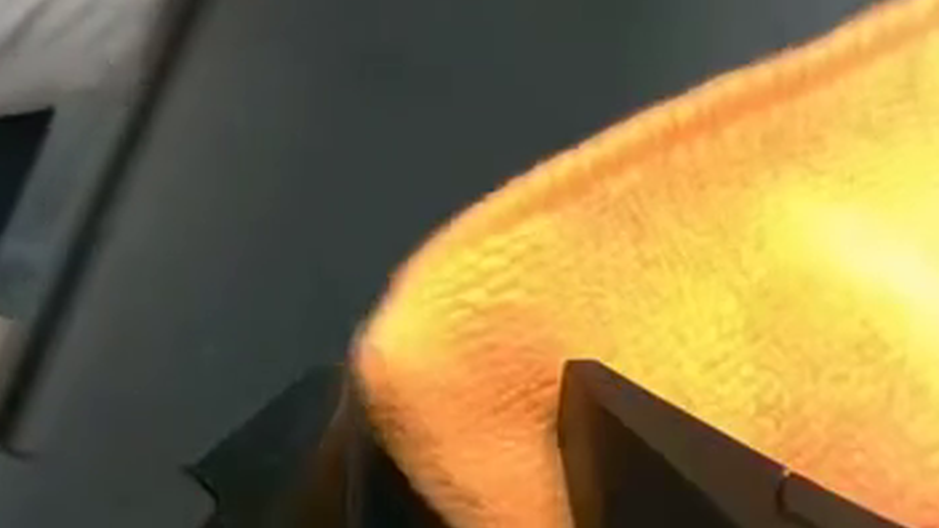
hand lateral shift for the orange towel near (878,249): 5 cm to the right
